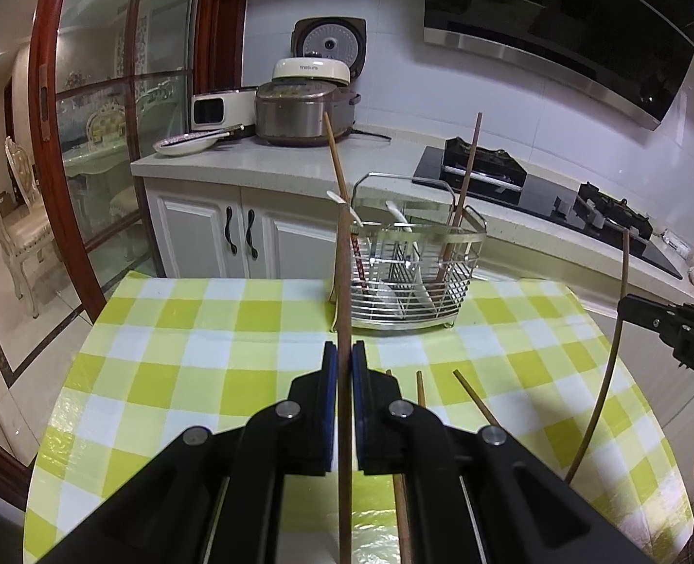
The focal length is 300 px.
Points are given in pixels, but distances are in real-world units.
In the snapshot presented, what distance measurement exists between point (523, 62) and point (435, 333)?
89.4 cm

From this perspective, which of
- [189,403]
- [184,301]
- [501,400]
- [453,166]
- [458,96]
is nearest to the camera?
[189,403]

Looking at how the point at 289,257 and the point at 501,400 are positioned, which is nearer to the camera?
the point at 501,400

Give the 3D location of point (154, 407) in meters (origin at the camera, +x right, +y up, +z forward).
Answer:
(-0.196, -0.130, 0.242)

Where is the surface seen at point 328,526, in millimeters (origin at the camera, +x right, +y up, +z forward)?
(-15, -194, 179)

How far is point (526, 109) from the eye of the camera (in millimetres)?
759

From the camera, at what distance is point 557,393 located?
29.0 cm

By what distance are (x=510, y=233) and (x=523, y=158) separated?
24.68 inches

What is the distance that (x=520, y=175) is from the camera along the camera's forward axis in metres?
0.591

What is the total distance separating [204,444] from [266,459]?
0.058 feet

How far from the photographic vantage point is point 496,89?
759 mm

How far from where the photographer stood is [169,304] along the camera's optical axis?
14.35 inches

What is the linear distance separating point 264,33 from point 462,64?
761 millimetres

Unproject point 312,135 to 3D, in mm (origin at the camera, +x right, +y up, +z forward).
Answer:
(-90, 385, 719)

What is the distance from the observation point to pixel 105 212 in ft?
2.456

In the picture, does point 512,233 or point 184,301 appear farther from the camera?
point 512,233

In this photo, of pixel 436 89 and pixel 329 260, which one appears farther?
pixel 436 89

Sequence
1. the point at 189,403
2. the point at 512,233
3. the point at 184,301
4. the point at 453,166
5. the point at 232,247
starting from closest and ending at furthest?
the point at 189,403
the point at 184,301
the point at 512,233
the point at 453,166
the point at 232,247

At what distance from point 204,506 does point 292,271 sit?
0.676 metres

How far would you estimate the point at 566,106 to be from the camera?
687 mm

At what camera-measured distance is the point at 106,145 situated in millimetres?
654

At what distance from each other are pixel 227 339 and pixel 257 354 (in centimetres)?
4.3

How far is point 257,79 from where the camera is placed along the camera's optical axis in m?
0.977
